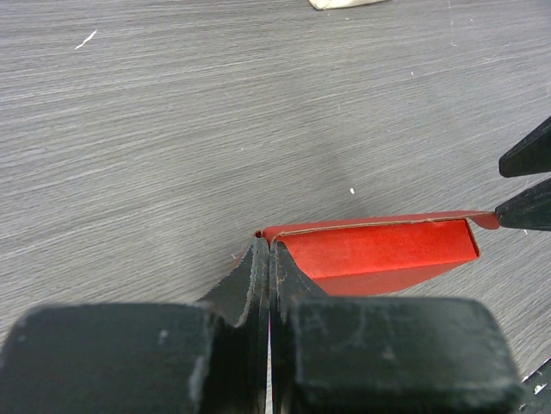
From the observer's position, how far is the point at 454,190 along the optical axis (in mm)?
315

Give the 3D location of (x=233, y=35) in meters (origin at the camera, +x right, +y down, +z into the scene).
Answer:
(-0.039, -0.157, 0.305)

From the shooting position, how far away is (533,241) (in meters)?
0.321

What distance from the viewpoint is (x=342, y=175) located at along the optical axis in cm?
28.2

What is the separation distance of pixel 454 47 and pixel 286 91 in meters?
0.246

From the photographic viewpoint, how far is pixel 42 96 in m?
0.232

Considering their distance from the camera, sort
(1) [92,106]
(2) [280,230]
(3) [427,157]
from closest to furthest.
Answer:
(2) [280,230] < (1) [92,106] < (3) [427,157]

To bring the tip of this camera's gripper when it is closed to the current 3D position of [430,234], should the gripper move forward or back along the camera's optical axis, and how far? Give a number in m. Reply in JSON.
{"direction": "forward", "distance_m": 0.035}

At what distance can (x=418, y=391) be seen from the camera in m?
0.029

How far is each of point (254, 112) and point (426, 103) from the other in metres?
0.189

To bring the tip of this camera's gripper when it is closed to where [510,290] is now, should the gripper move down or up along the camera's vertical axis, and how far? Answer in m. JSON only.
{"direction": "down", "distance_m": 0.052}

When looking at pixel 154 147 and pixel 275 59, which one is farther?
pixel 275 59

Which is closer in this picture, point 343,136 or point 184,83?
point 184,83

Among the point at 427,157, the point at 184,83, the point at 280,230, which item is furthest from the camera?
the point at 427,157

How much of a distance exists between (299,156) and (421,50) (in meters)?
0.225

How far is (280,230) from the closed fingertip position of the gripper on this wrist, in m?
0.014

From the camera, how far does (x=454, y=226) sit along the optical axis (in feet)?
0.626

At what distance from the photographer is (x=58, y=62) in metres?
0.245

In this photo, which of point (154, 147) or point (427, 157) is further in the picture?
point (427, 157)

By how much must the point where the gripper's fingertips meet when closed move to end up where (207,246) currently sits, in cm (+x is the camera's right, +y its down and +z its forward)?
(-4.3, 0.7, 7.8)

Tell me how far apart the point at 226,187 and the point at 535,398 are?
28.6cm

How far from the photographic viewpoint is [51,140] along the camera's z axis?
22.3 centimetres

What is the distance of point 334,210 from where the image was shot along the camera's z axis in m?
0.268

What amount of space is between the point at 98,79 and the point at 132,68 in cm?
2.7

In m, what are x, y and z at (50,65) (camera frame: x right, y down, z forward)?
(-0.163, -0.104, 0.242)

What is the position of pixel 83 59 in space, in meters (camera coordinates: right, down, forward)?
(-0.144, -0.112, 0.251)

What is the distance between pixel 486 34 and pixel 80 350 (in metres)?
0.552
